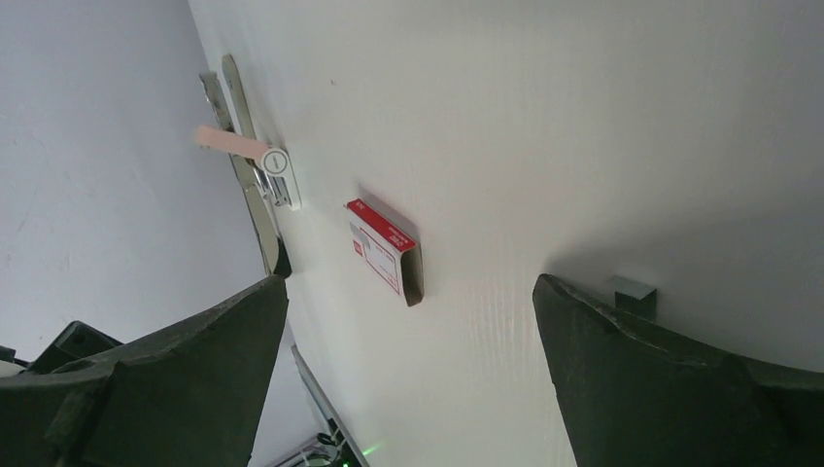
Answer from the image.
tcp to the stapler @ 276,162 along the approach axis, how far
(in centimeters) Roughly is fine. Return JSON.
=> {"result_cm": 21}
For alignment with the stapler @ 276,162, what lateral step should the arm take? (in centimeters) Roughly is fine. Return JSON. Positive means right.
=> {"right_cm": -12}
Left or right: where is the staple block @ 632,290 relative to the jaws? Return JSON.
=> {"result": "right"}
